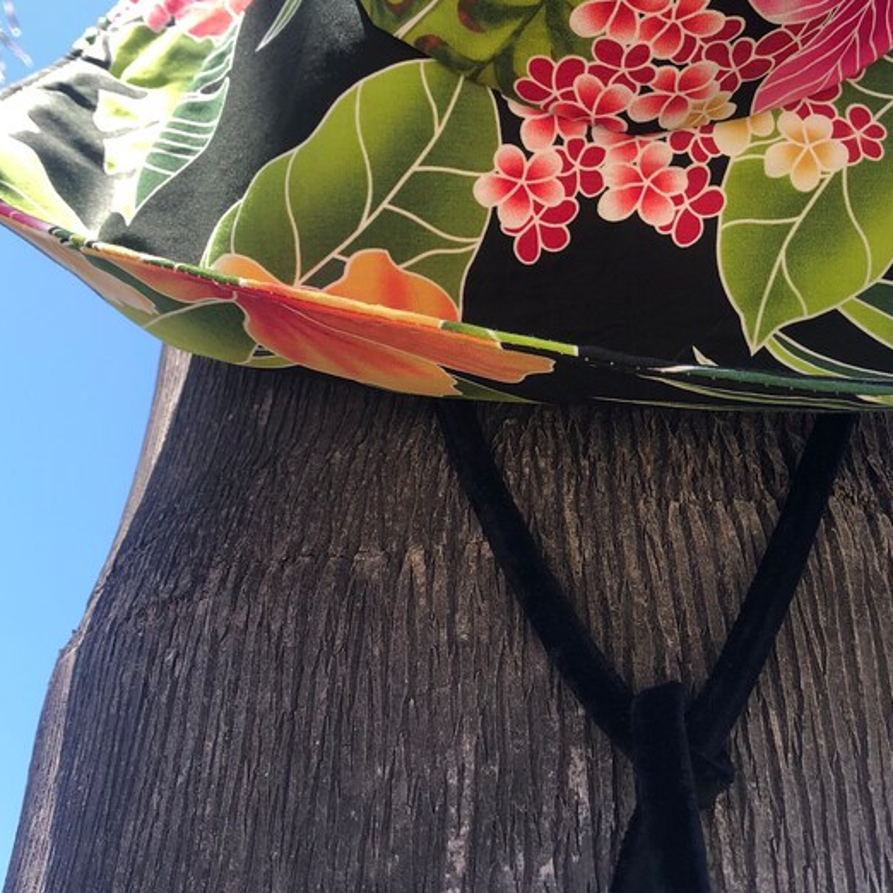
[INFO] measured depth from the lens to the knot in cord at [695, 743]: 45.5 cm
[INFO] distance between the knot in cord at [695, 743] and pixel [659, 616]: 4.2 cm
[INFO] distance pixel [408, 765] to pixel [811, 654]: 10.8 cm
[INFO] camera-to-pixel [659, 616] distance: 48.7 cm
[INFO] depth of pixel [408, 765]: 47.4 cm
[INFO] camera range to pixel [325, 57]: 53.7 cm
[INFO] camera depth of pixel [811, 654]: 48.3 cm
